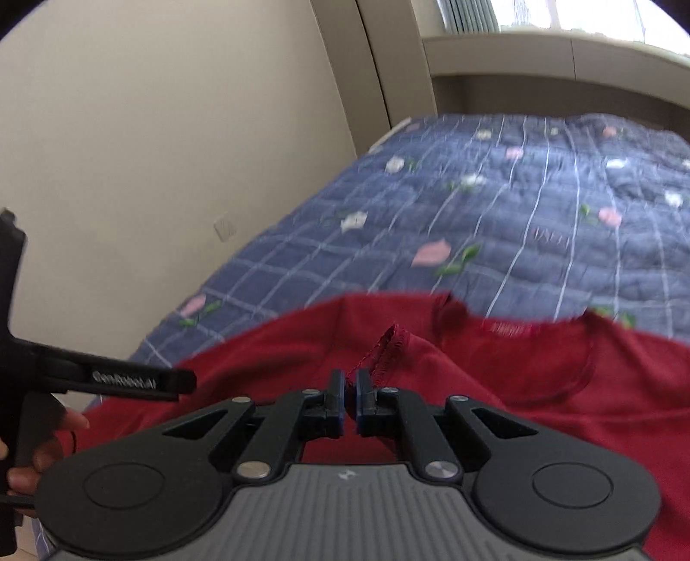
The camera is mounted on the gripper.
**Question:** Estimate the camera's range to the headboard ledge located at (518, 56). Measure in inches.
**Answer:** Estimated at 36.1 inches.

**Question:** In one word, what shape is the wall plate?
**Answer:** Square

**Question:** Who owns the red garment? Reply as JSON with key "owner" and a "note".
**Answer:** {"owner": null, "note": "can't tell from the photo"}

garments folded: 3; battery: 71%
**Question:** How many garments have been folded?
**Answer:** 3 garments

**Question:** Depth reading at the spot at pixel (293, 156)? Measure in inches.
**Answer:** 56.5 inches from the camera.

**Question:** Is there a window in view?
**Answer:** Yes, part of a bright window shows at the top right.

